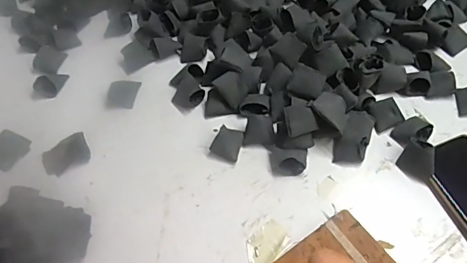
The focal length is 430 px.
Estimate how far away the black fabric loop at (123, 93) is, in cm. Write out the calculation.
Endpoints: (106, 106), (140, 82)
Physical span ≈ 5.6 cm
Span in pixels = √((140 - 106)² + (106 - 82)²) = 42 px
Depth = focal length · physical span / span in pixels = 430 · 5.6 / 42 = 57.3 cm
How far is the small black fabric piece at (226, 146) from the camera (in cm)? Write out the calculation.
Endpoints: (233, 129), (223, 159)
Physical span ≈ 3.9 cm
Span in pixels = √((233 - 223)² + (159 - 129)²) = 32 px
Depth = focal length · physical span / span in pixels = 430 · 3.9 / 32 = 52.4 cm
